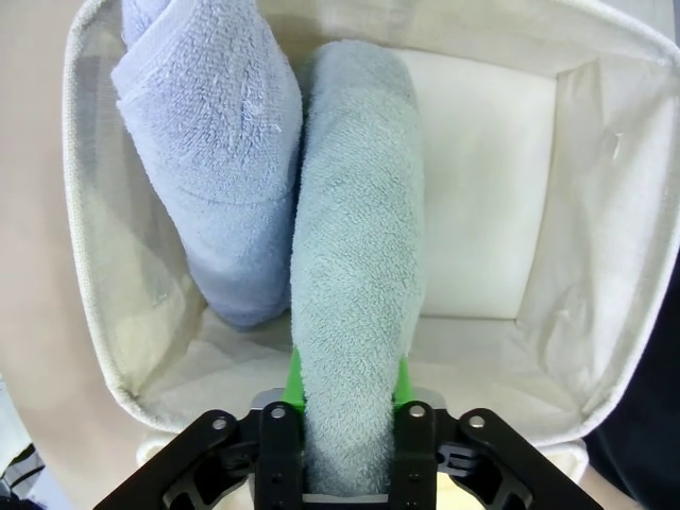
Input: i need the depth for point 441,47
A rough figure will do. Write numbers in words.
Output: twenty-two centimetres
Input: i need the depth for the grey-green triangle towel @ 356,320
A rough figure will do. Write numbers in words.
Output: twelve centimetres
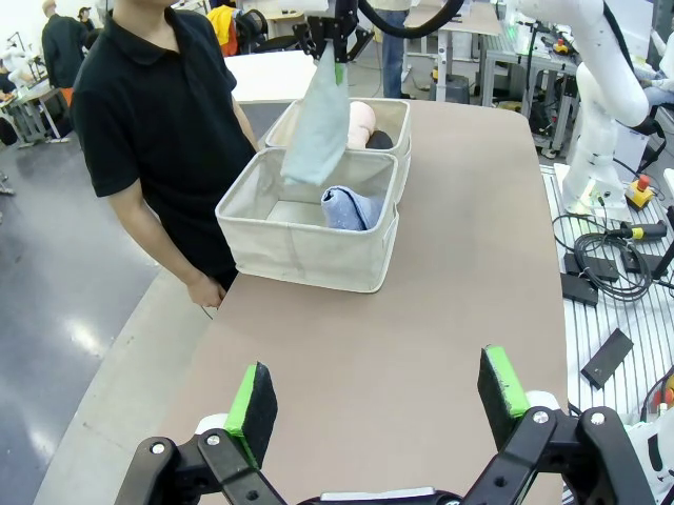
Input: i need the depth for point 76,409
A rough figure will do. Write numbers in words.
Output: one hundred forty-two centimetres
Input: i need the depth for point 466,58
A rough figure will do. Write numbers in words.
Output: three hundred sixty centimetres
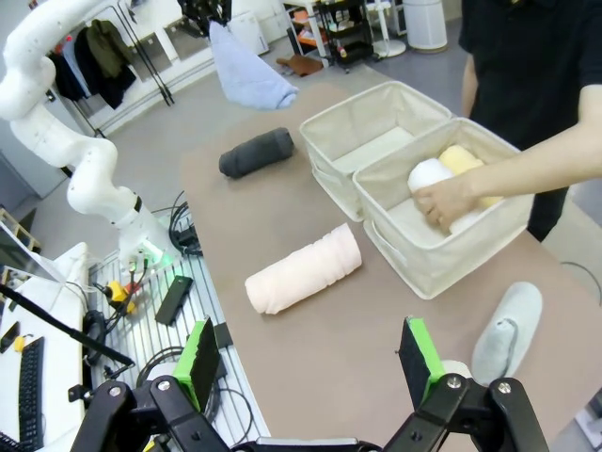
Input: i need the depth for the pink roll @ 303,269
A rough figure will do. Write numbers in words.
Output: fifty-nine centimetres
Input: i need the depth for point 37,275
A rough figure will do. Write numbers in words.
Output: eighty-one centimetres
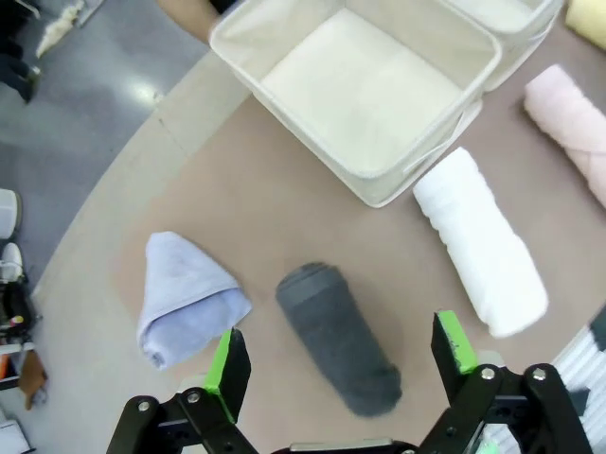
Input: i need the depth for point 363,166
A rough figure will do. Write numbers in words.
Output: forty-four centimetres
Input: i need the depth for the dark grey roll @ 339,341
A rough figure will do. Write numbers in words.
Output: thirty-seven centimetres
